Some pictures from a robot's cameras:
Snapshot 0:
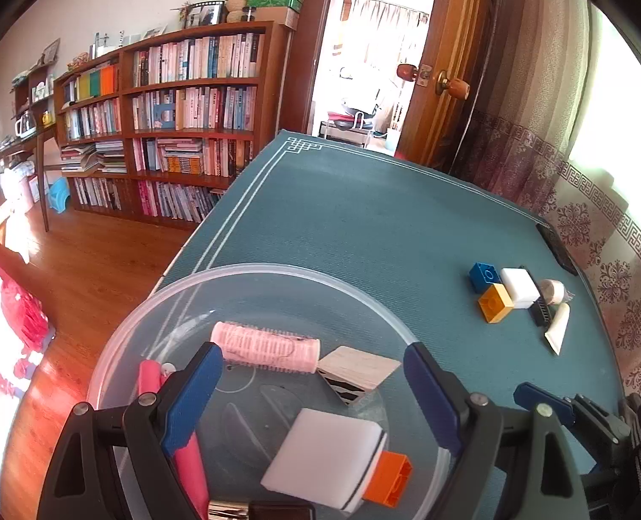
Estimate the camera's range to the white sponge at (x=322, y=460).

About 3.9 inches from the camera.

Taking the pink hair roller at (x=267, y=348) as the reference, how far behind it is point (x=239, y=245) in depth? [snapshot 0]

My estimate is 4.1 inches.

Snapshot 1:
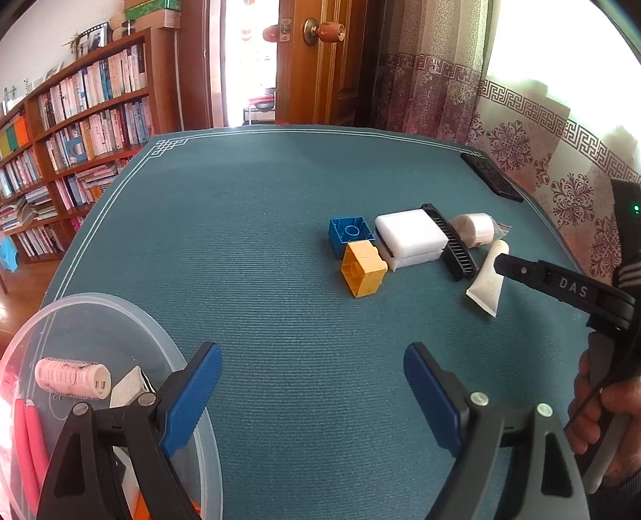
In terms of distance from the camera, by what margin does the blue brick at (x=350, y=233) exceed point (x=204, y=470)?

It's 5.9 inches farther away.

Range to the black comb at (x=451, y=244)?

Maybe 9.4 inches.

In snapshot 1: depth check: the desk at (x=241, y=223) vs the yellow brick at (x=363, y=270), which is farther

That would be the desk.

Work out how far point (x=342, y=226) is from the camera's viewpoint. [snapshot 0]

The depth is 12.0 inches.

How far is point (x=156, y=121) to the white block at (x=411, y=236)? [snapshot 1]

It comes to 40.0 inches.

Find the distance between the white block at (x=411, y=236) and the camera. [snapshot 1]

Its depth is about 8.5 inches.

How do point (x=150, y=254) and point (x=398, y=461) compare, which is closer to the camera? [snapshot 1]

The closer one is point (x=398, y=461).

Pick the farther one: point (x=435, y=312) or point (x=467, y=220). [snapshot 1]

Point (x=467, y=220) is further away.

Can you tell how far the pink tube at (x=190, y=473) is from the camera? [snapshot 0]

The camera is 3.6 inches from the pink tube at (x=190, y=473).

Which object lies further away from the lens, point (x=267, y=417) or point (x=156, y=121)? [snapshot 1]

Point (x=156, y=121) is further.

